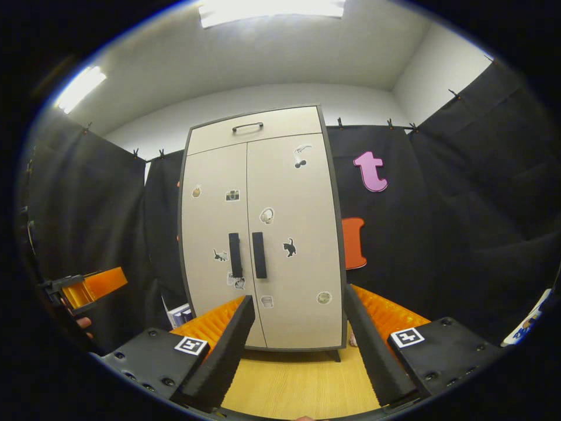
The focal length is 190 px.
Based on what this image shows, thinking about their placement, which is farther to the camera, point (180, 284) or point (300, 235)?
point (180, 284)

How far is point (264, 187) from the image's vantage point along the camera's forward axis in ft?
1.87

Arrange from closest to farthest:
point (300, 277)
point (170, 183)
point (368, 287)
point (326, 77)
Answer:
1. point (300, 277)
2. point (368, 287)
3. point (170, 183)
4. point (326, 77)

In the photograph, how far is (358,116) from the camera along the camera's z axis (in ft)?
6.01

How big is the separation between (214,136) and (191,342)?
2.435 feet

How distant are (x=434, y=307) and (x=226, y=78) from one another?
3.17 meters

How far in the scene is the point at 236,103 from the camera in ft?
6.21

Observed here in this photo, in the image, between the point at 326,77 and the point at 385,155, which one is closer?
the point at 385,155

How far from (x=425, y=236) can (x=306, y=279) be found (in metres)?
0.86

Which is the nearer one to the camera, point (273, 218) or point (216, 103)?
point (273, 218)

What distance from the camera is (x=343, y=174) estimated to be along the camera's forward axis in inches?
39.17

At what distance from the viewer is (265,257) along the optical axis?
0.53 m

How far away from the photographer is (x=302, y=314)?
0.48 metres

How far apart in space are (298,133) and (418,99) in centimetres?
232.2

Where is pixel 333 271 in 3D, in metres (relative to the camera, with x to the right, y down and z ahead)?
(0.150, 0.194, 0.489)

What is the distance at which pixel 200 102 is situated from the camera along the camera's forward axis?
189.9cm

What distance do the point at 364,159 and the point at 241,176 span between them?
76.5cm

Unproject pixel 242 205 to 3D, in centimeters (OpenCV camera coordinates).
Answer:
(-11.7, -1.8, 57.1)

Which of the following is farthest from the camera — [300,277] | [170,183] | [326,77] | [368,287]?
[326,77]

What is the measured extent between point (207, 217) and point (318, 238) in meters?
0.36

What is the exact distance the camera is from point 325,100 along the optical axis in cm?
190.8

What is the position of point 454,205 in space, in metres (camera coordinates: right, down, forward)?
(0.967, -0.041, 0.709)

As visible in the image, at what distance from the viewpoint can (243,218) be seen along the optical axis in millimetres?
562
